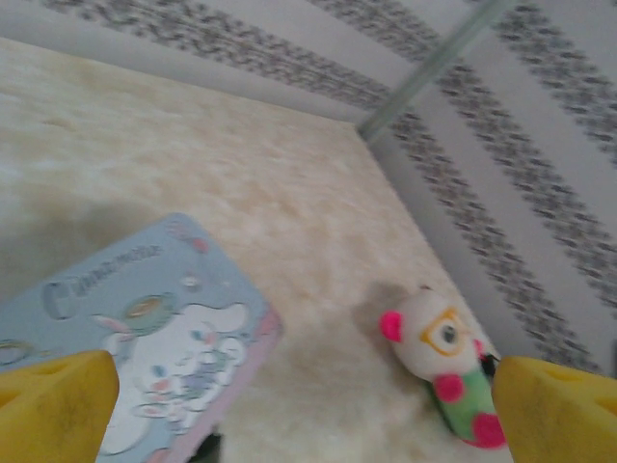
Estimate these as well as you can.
Guess how far the spot at pixel x=589, y=284 is from the lens. Roughly is fine.
25 inches.
What distance is there between the spot at pixel x=589, y=284 and the spot at pixel x=154, y=110? Roughly is fine.
28 inches.
Tell me how far into the scene the spot at pixel x=154, y=110 sits, measured from the camera. Roughly is fine.
18 inches.
the spot at pixel x=154, y=415 or the spot at pixel x=539, y=56 nearer to camera
The spot at pixel x=154, y=415.
Please report the distance between the lens and the spot at pixel x=380, y=207. Roughly is fine.
27 inches.
Let me know the depth of the spot at pixel x=320, y=89. Roughly is fine.
28 inches.
Along the viewing direction, how far away is the spot at pixel x=597, y=120? Roughly is fine.
24 inches.
Kindly provide the distance between the spot at pixel x=320, y=89 and the spot at pixel x=380, y=207. Roughly is fine.
10 inches.
